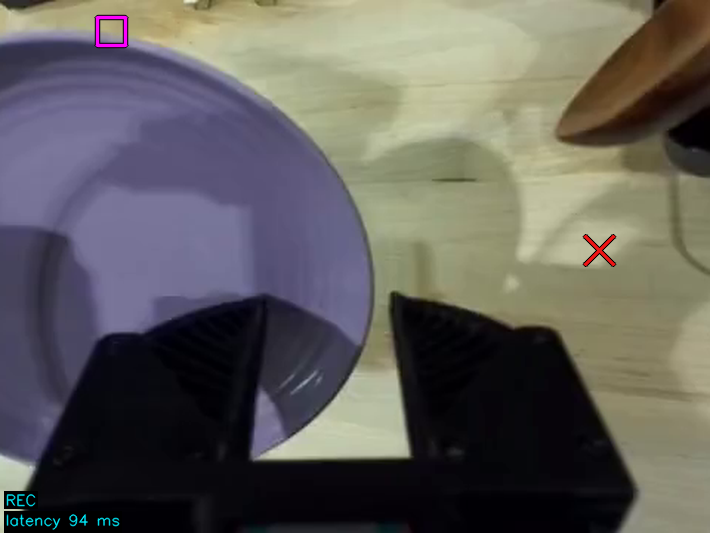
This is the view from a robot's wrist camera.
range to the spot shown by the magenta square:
51 centimeters
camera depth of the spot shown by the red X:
35 centimeters
